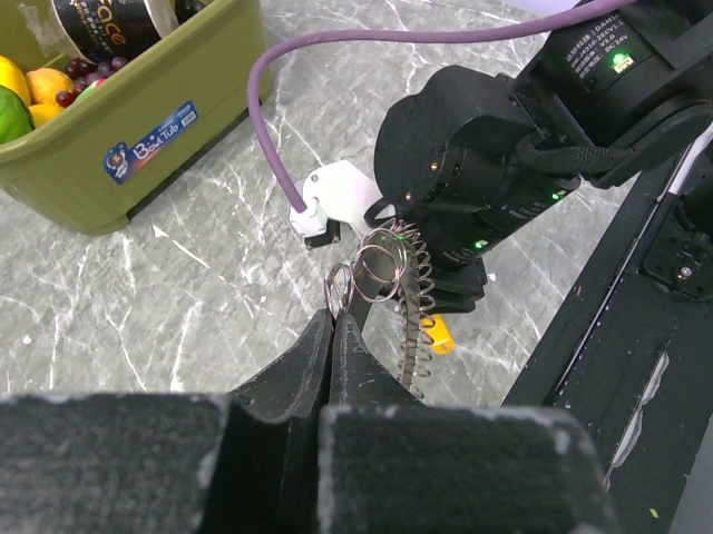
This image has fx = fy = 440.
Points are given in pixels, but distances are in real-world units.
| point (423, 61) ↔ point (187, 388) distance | 0.527 meters |
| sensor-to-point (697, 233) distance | 0.454 meters |
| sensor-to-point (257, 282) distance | 0.477 meters |
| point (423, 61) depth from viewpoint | 0.619 meters |
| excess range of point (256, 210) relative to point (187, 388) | 0.091 meters |
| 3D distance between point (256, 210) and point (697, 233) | 0.484 meters |
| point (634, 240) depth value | 0.471 meters |
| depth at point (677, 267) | 0.441 meters |
